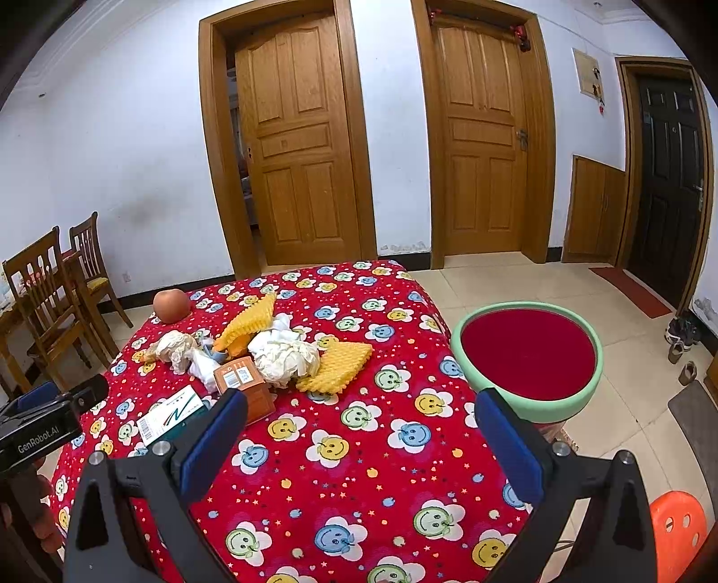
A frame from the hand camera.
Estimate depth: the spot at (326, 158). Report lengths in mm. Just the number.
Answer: 1596
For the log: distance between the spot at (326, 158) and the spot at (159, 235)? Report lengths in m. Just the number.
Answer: 1.304
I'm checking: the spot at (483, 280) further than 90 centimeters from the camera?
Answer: yes
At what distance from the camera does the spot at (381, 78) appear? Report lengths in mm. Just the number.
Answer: 1129
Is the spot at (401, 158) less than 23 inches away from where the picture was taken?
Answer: no
